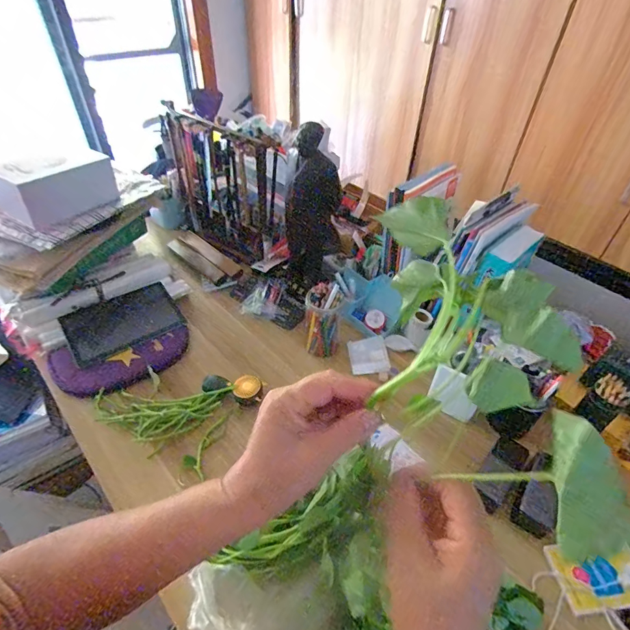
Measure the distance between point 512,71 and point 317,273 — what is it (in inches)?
36.68

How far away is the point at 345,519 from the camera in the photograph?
602 mm

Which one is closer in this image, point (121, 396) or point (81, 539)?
point (81, 539)

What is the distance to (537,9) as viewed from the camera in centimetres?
111.1

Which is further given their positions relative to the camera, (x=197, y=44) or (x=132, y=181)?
(x=197, y=44)

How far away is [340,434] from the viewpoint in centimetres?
29.3

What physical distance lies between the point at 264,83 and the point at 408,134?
3.619 feet

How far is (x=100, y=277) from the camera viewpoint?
1.007 meters

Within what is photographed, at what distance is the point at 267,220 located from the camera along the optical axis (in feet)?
3.360

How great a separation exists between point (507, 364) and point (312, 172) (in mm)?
546

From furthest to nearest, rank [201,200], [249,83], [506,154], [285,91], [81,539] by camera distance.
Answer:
[249,83] → [285,91] → [506,154] → [201,200] → [81,539]

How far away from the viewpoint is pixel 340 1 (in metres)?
1.683

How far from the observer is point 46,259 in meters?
0.844

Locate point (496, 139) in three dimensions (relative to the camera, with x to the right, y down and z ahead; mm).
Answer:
(621, -602, 1339)

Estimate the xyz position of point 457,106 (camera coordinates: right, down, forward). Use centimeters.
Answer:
(51.4, -75.0, 140.5)

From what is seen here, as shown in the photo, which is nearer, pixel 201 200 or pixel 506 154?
pixel 201 200

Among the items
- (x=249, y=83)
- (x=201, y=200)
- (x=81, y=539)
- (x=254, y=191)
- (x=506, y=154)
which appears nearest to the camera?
(x=81, y=539)

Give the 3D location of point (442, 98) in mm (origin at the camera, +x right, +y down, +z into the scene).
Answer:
(469, -793, 1433)

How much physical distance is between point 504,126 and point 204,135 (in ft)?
3.222

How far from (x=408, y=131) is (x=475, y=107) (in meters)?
0.281

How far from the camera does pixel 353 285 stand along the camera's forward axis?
1024 mm

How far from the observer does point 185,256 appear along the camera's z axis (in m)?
1.312

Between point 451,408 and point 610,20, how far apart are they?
108.6 centimetres
